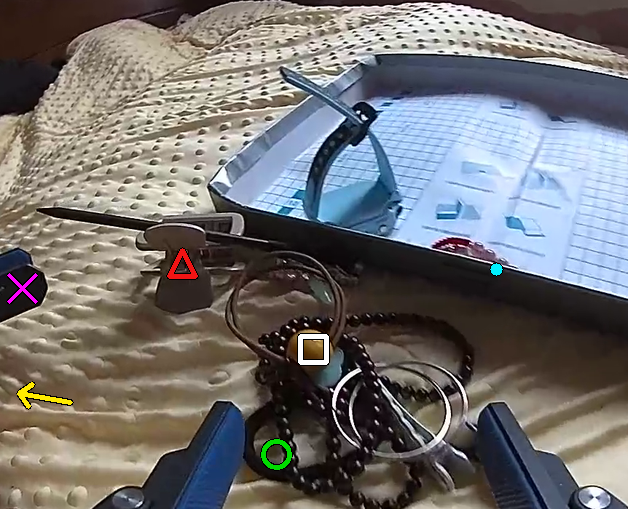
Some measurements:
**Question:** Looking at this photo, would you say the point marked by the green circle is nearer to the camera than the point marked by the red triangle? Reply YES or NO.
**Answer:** YES

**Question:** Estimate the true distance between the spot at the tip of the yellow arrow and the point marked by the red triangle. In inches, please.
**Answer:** 5 inches

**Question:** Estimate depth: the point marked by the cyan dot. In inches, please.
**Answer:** 7 inches

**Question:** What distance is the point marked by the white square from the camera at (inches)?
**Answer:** 7 inches

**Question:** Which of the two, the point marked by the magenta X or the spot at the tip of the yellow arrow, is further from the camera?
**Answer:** the spot at the tip of the yellow arrow

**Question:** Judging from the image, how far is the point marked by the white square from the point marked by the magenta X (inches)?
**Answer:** 5 inches

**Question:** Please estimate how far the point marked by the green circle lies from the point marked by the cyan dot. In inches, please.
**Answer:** 5 inches

